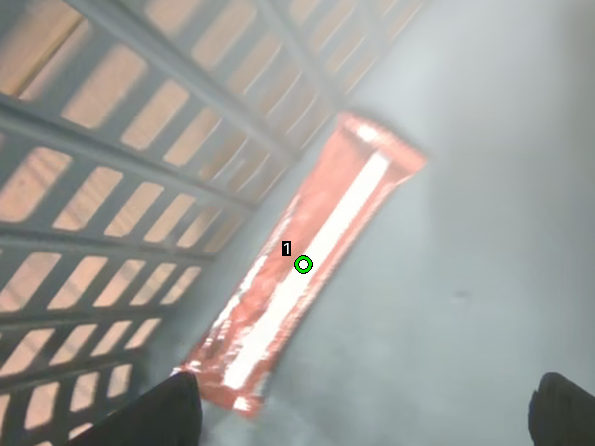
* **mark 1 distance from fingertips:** 16 centimetres
